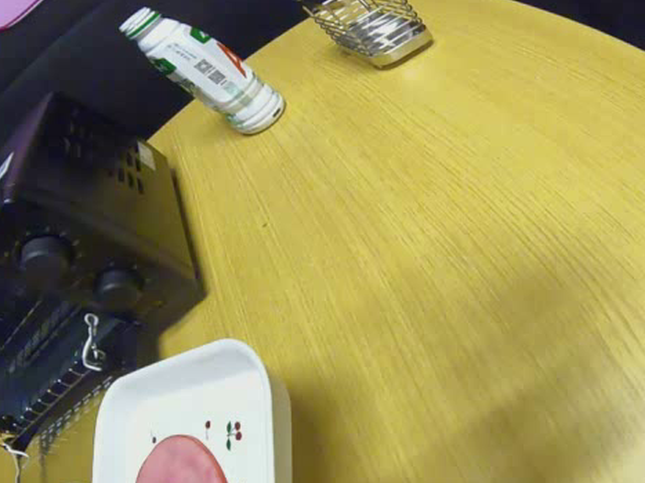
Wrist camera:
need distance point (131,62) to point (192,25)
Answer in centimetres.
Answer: 12.0 cm.
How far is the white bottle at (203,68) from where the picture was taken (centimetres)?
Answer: 38.9 cm.
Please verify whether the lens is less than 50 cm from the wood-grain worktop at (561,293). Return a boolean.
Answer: True
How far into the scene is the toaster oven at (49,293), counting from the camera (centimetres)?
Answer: 28.6 cm.
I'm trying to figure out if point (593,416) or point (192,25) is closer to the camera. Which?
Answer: Point (593,416).
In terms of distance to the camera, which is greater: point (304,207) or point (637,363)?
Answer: Point (304,207).
